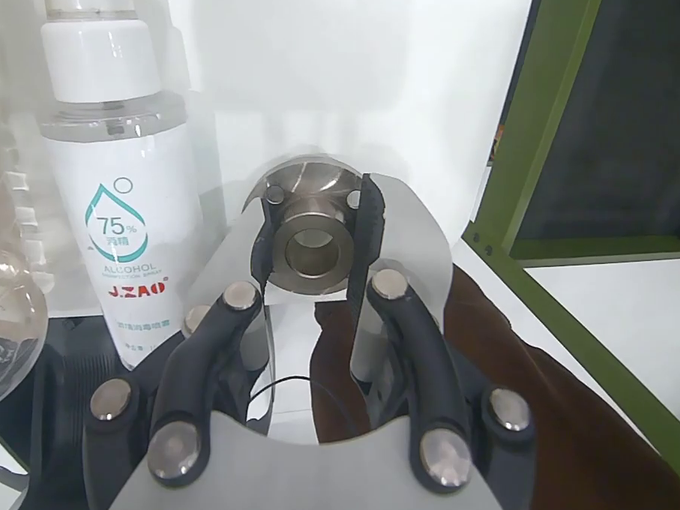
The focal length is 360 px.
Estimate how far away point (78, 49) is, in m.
0.088
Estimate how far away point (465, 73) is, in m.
0.129
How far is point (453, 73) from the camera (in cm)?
12.8
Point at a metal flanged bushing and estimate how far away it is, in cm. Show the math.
Location: (307, 194)
Edges: (294, 292), (308, 157)
Span in pixels = sqrt((308 - 294)**2 + (292 - 157)**2) = 136 px
Real span ~ 4.9 cm
Distance = focal length * real span / span in pixels = 360 * 4.9 / 136 = 13.0 cm
